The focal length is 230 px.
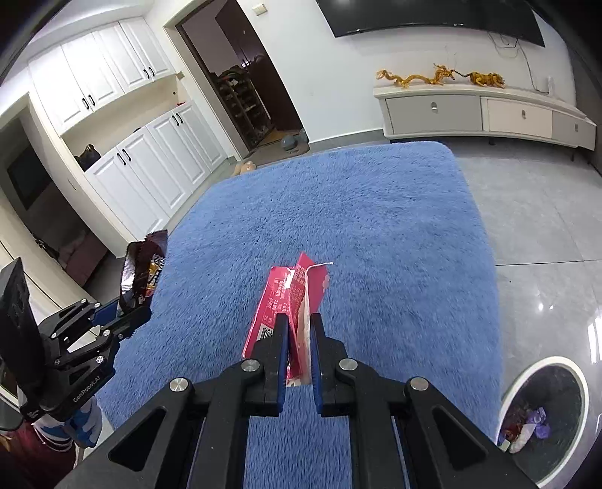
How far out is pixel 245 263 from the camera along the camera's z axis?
0.305m

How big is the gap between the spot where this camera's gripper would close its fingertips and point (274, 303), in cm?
1.9

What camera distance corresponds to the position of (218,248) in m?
0.361

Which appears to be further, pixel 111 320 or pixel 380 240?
pixel 380 240

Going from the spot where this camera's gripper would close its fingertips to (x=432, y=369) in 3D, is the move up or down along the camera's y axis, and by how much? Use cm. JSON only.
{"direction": "down", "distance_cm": 4.3}

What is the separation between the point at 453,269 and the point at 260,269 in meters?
0.218

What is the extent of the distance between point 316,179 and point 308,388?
322 mm

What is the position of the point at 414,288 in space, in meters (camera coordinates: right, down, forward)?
(0.104, 0.024, 0.186)

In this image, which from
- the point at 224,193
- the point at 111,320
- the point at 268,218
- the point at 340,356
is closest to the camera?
the point at 340,356

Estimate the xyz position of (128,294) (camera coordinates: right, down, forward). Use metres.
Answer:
(-0.142, 0.027, 0.155)

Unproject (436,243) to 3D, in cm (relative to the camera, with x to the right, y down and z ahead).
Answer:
(14.0, -1.9, 20.3)

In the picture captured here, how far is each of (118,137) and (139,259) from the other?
214.8 centimetres

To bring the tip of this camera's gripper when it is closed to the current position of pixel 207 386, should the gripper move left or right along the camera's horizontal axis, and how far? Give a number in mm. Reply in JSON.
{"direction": "left", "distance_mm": 34}

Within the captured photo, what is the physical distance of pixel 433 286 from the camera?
17.8 cm

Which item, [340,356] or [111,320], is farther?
[111,320]

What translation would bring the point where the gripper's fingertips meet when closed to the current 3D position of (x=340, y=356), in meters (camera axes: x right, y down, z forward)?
(0.016, 0.001, -0.044)

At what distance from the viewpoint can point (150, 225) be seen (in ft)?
5.197

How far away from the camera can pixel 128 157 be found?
1.317 metres

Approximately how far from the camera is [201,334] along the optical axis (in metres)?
0.251

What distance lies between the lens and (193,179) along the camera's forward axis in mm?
1965

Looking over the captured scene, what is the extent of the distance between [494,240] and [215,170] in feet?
8.029

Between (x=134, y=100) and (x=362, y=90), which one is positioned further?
(x=134, y=100)

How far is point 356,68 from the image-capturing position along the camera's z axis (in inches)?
41.96

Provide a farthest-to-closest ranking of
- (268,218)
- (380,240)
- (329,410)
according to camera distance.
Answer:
(268,218), (380,240), (329,410)

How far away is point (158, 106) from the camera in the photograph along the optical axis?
162.3 cm

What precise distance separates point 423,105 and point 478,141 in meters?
0.520

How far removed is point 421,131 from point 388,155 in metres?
1.074
